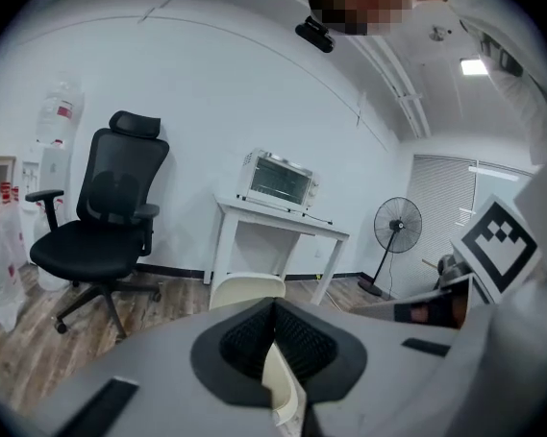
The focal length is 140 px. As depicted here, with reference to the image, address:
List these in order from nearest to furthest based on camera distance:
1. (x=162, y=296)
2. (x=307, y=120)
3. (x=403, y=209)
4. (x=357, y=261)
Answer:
(x=162, y=296)
(x=307, y=120)
(x=403, y=209)
(x=357, y=261)

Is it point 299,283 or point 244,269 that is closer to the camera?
point 244,269

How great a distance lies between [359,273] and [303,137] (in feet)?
7.628

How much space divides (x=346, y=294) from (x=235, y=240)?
1460 millimetres

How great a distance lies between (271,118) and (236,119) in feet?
0.934

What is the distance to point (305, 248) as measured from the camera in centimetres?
153.4

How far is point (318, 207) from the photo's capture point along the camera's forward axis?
4.823 ft

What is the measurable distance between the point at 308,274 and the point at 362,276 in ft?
4.495

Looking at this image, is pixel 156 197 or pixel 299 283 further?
pixel 299 283

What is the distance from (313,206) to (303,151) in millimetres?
548

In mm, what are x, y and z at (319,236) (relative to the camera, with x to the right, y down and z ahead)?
(522, 203, 1587)

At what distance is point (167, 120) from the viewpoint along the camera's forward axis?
2.447 feet

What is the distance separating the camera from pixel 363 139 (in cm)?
157.7

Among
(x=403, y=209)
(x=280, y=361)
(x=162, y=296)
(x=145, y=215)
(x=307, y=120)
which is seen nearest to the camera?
(x=280, y=361)

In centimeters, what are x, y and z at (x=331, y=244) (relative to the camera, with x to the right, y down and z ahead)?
(71.6, 31.7, 171.0)

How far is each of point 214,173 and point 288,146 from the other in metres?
0.654

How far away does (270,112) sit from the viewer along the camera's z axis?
103.8cm

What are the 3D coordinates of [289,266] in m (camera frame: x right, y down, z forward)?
(0.177, 0.515, 1.493)

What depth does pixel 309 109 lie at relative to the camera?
117.1cm

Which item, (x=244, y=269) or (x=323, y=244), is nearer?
(x=244, y=269)

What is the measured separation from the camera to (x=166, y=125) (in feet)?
2.470

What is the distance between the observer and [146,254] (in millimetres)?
593

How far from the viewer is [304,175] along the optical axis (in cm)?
77.6
